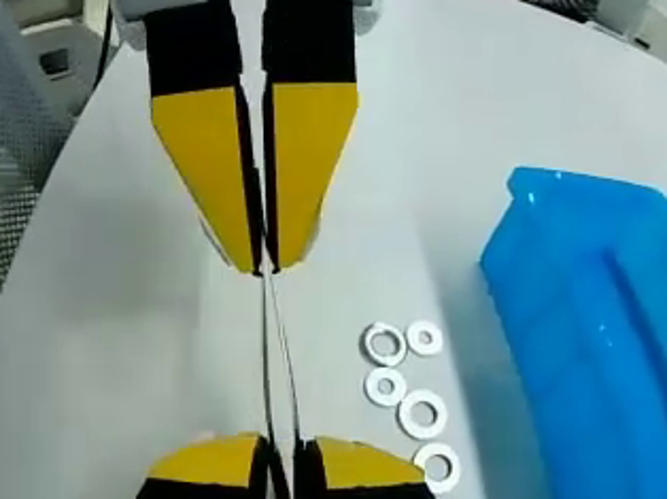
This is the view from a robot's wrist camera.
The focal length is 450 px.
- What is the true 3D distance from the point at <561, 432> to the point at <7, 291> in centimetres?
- 22.3 cm
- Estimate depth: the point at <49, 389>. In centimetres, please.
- 12.8 cm
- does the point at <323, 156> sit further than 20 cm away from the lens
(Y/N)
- N
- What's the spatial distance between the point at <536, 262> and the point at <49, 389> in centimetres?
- 18.8 cm
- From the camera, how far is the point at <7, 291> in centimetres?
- 14.6 cm
